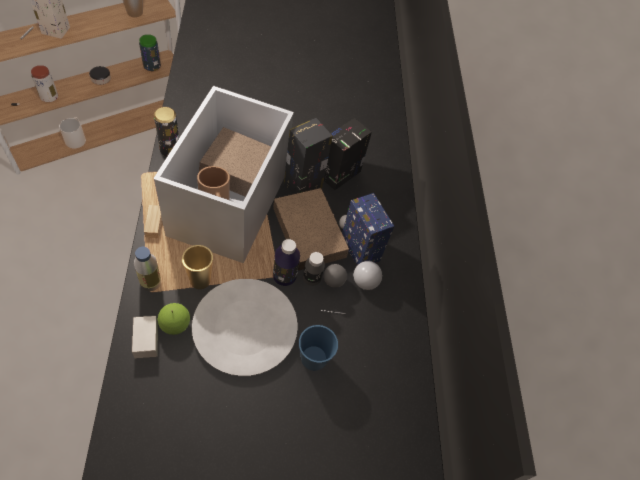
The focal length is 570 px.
As the crow flies, the bottle at (x=313, y=269) to the box at (x=311, y=226) is 0.14 m.
Along the camera's viewing axis, the spot at pixel (x=513, y=187) is 2.82 m out.
As for the spot at pixel (x=638, y=403) and the cup at (x=198, y=261), the farther away is the spot at pixel (x=638, y=403).
Of the bottle at (x=313, y=269) and the spot at pixel (x=120, y=251), the one nearer the lens is the bottle at (x=313, y=269).
With the box at (x=311, y=226) set to zero depth, the spot at pixel (x=611, y=94) sits at 1.93 m.
Behind the spot at pixel (x=203, y=323), at a greater camera distance, sits the spot at pixel (x=113, y=200), by 1.26 m.
In this image, the depth of the spot at pixel (x=113, y=170) is roughly 2.58 m.
